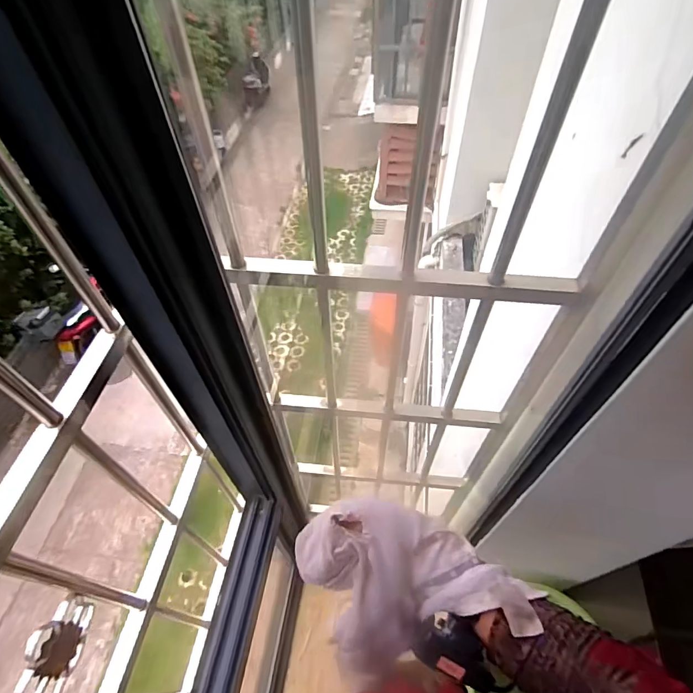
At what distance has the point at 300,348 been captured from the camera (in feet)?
4.005

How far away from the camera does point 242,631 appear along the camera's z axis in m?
0.746

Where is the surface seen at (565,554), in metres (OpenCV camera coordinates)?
(0.504, 0.480, 0.954)

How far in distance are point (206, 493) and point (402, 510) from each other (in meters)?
1.377

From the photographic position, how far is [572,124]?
0.704 meters

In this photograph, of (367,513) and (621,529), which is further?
(621,529)

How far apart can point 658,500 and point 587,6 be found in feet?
2.712

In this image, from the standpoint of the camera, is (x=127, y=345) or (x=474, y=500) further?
(x=474, y=500)

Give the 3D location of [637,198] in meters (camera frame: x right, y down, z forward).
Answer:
(0.296, -0.151, 0.433)

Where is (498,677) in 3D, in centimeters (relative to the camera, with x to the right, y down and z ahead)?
(13.7, 30.1, 37.2)

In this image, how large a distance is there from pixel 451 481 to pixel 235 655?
0.616 meters

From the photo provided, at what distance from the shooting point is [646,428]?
0.814 m

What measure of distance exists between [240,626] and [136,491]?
36.7 centimetres

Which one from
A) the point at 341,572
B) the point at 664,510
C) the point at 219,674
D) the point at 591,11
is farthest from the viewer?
the point at 664,510

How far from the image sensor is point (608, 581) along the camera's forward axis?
1313 millimetres

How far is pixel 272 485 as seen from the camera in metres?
0.817

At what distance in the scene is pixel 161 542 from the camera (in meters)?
0.665

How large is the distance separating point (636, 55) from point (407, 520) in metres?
0.628

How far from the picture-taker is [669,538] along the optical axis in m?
0.772

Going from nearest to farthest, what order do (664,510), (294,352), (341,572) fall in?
(341,572)
(664,510)
(294,352)

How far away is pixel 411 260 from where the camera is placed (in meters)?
0.525

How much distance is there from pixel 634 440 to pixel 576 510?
8.53 inches
